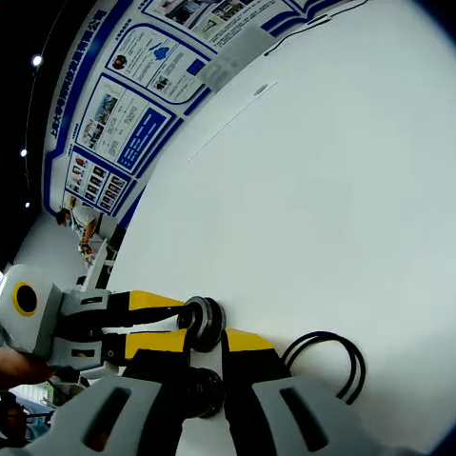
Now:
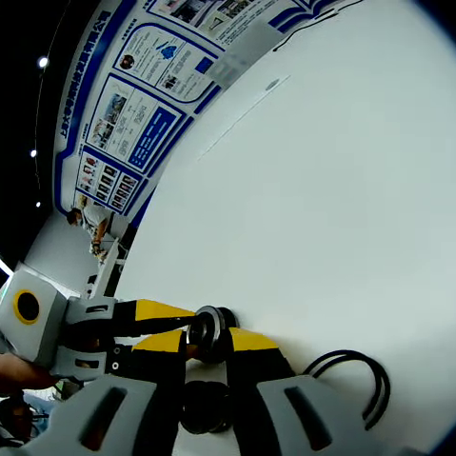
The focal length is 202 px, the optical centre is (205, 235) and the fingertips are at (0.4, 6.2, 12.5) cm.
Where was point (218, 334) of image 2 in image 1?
[206, 321]
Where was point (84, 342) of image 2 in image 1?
[79, 332]
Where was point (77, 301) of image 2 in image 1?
[72, 293]
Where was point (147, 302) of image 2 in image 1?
[140, 293]
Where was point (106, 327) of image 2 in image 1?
[100, 318]
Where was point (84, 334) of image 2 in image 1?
[79, 325]
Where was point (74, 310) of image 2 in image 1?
[70, 302]
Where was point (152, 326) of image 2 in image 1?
[145, 315]
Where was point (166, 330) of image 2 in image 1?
[158, 320]
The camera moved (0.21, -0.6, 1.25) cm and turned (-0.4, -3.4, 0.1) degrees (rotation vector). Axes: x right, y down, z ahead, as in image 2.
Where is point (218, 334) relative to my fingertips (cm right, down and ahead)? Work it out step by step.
Match in image 1: (206, 321)
Lens distortion: too large to triangulate
Depth by eye ~ 11.3 cm
Right of the camera ~ 0.8 cm
Down from the camera ~ 6.0 cm
Offset = (right, down, depth) - fingertips = (0.8, 6.0, 11.3) - (0.4, 6.2, 12.5) = (0.4, -0.2, -1.2) cm
Between the fingers? yes
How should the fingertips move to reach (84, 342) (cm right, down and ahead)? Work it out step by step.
Match in image 1: (79, 332)
Lens distortion: too large to triangulate
Depth by eye ~ 14.4 cm
Right of the camera ~ -11.3 cm
Down from the camera ~ 10.0 cm
Offset = (right, down, depth) - fingertips = (-11.3, 10.0, 14.4) - (0.4, 6.2, 12.5) = (-11.7, 3.8, 1.9) cm
Between the fingers? no
